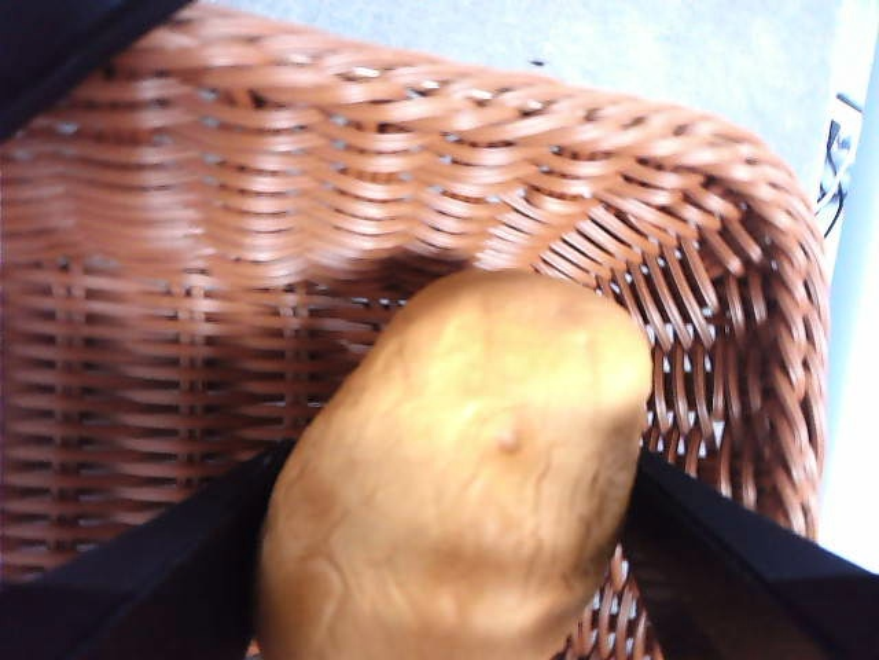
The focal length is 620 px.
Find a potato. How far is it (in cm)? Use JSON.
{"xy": [460, 475], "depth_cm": 9.0}
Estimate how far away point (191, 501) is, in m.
0.101
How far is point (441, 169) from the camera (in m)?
0.132
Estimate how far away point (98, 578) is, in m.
0.077
